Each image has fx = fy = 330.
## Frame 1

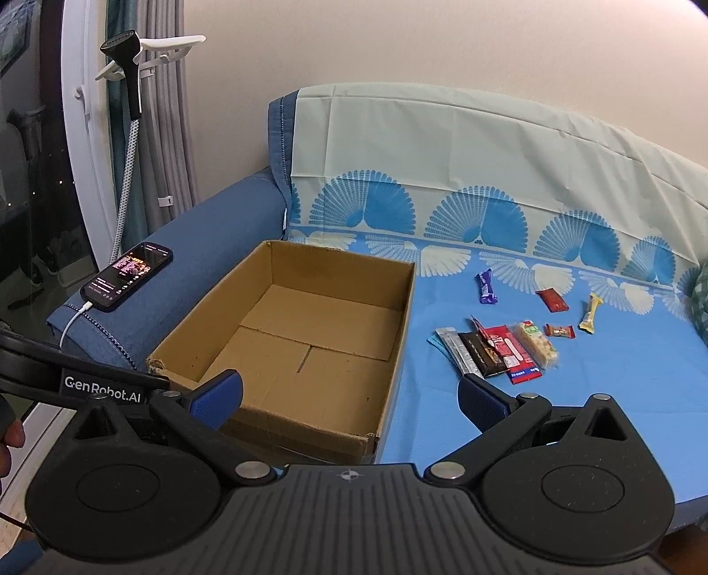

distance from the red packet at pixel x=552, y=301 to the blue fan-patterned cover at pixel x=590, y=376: 217 mm
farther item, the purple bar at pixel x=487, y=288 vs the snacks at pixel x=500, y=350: The purple bar
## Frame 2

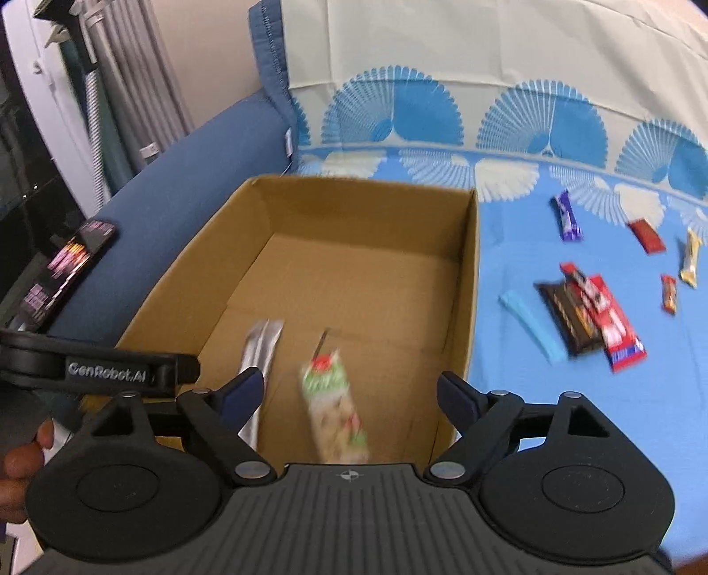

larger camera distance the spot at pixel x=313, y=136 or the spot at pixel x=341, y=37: The spot at pixel x=313, y=136
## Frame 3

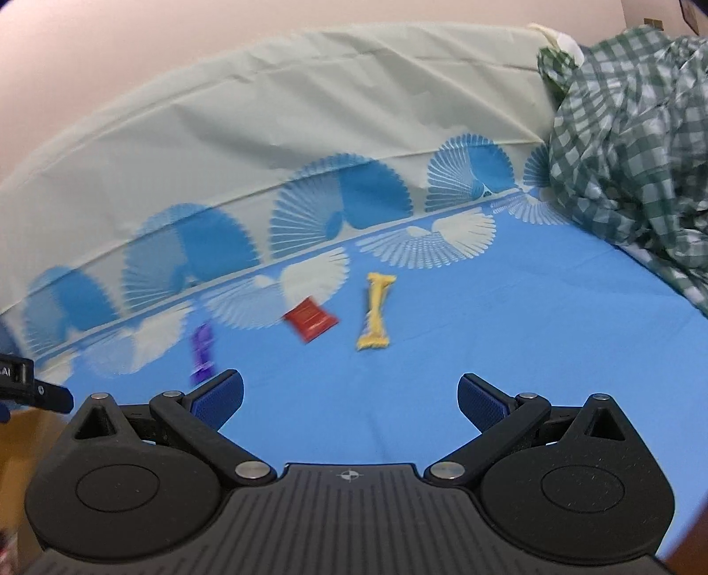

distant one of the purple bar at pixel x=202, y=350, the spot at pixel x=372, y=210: The spot at pixel x=372, y=210
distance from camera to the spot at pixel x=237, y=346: 452 mm
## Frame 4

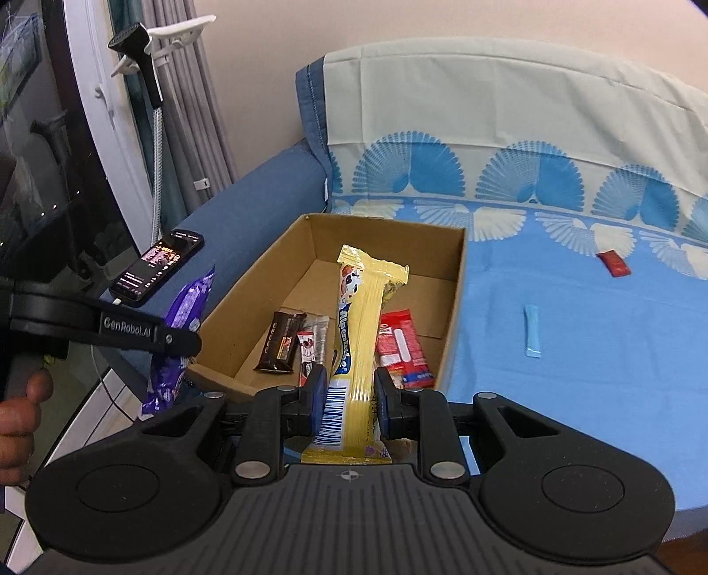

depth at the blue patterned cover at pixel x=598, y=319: 437 mm
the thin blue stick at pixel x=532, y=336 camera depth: 442 mm
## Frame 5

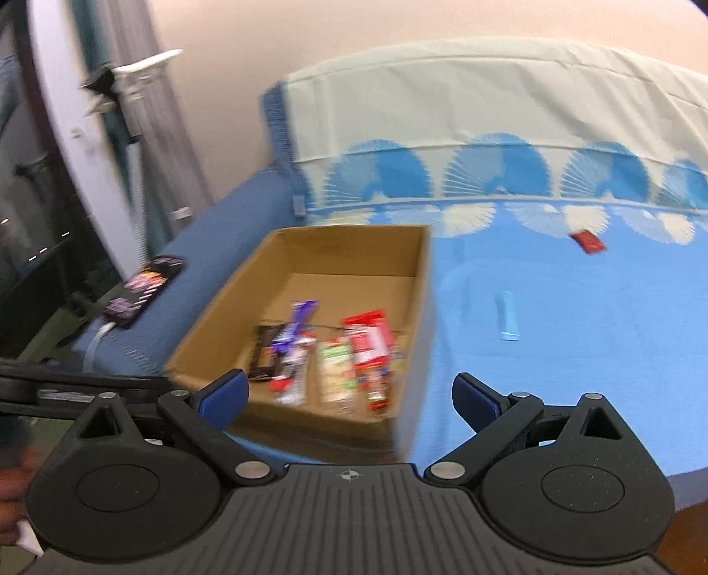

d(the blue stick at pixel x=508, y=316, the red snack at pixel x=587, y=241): 294 mm
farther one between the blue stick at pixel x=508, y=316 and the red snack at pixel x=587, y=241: The red snack
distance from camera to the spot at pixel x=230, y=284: 468 mm
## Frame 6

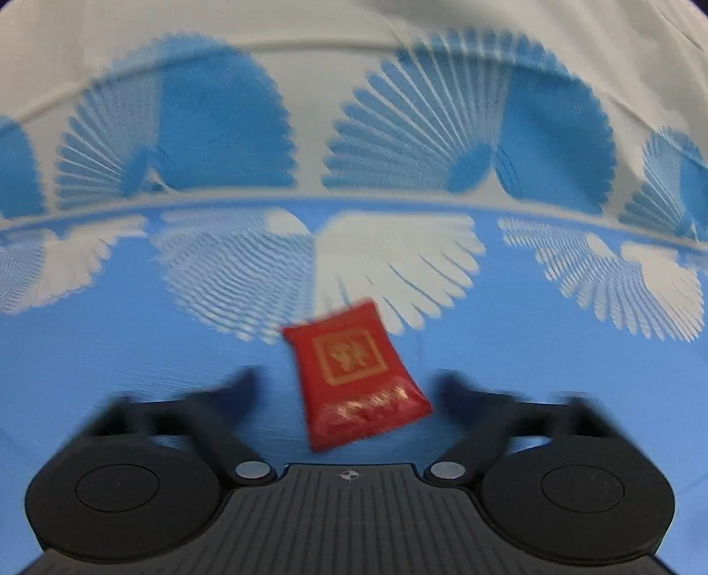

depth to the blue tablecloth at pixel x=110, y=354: 155 mm
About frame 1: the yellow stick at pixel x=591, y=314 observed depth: 577 mm
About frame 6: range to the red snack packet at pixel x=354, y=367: 149 mm
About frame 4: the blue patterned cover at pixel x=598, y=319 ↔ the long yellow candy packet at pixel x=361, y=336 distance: 506 mm
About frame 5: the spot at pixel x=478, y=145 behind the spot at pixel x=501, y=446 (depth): 593 mm
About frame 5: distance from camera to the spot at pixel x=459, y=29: 604 mm
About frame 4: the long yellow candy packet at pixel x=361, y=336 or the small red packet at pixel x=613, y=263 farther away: The small red packet
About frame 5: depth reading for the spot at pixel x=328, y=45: 717 mm
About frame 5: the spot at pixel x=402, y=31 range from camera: 649 mm
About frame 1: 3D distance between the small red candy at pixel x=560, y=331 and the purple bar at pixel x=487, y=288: 183 mm
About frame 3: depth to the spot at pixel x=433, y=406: 320 mm
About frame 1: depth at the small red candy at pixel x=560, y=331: 567 mm
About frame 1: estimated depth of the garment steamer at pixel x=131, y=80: 562 mm
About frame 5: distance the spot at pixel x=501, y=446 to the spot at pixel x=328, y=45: 977 mm
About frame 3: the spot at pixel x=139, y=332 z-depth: 514 mm
